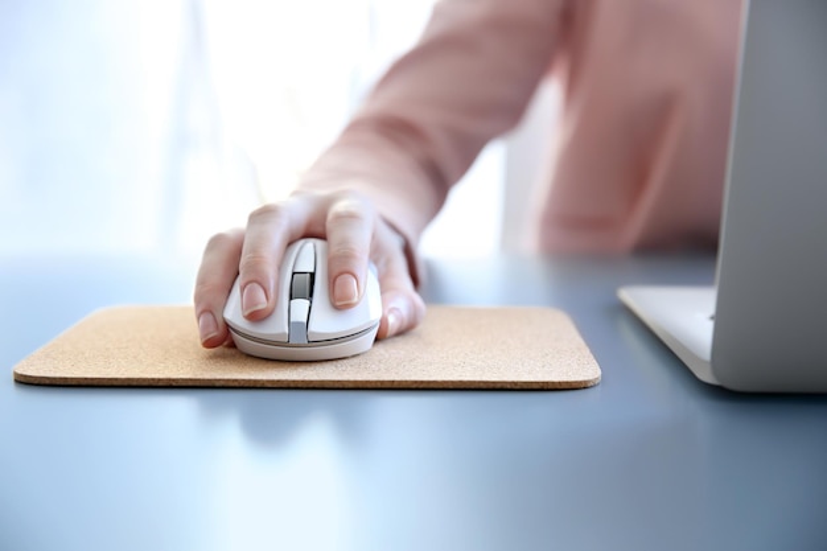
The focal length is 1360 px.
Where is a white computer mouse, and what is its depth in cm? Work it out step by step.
Pixel: (307, 312)
Edges: (226, 321), (381, 304)
Size in pixels = sqrt((381 - 226)^2 + (321 - 304)^2) = 156 px
Physical size ≈ 6.2 cm
Depth = focal length * physical size / size in pixels = 1360 * 6.2 / 156 = 54.1 cm
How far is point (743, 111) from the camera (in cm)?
48.5
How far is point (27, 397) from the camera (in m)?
0.513
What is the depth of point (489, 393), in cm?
51.9
